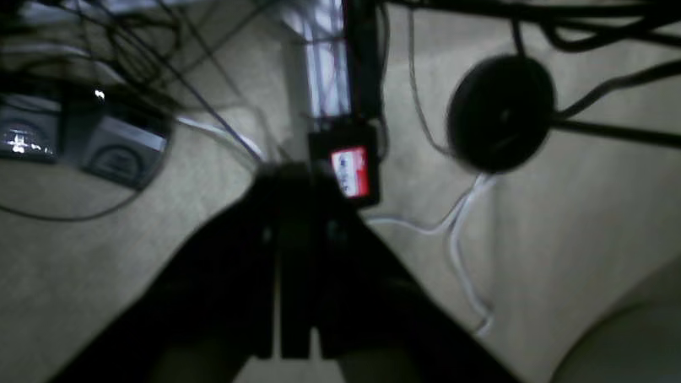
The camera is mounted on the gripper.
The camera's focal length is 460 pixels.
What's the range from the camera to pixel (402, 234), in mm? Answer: Approximately 850 millimetres.
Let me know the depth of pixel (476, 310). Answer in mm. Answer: Approximately 965 millimetres.
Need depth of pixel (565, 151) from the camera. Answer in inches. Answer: Approximately 35.8 inches.
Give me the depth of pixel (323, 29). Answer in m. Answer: Approximately 0.577 metres.
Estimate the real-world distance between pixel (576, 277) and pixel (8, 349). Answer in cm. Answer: Approximately 105.9 centimetres.
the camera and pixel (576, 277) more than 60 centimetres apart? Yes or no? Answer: Yes.
